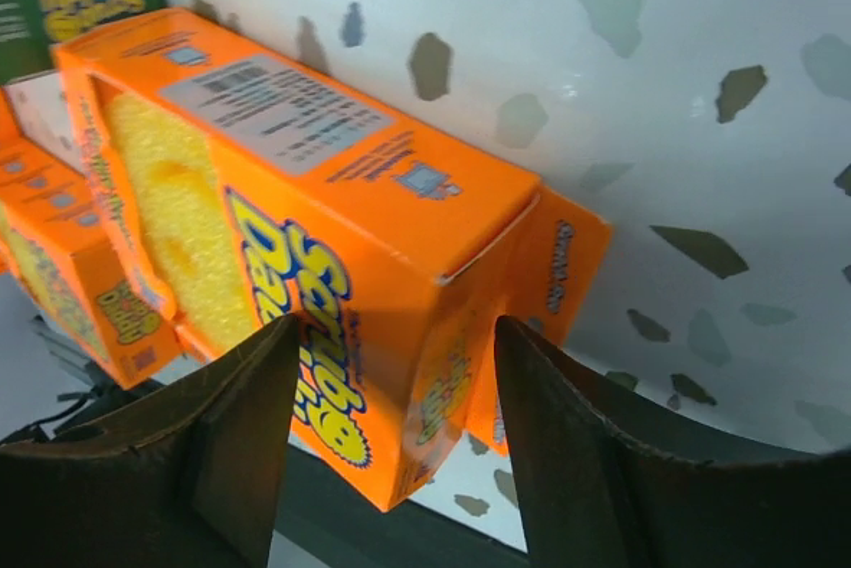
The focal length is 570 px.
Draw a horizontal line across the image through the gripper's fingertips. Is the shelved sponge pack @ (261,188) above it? Yes.
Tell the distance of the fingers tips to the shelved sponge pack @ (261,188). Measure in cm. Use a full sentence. The shelved sponge pack @ (261,188) sits 5.2 centimeters from the gripper's fingertips.
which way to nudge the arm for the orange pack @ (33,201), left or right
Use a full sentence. In this image, the orange pack @ (33,201) sits on the gripper's left.
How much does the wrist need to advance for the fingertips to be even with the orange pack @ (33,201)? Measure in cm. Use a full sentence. Along the tool axis, the orange pack @ (33,201) sits beyond the tool tip by 12.9 centimeters.
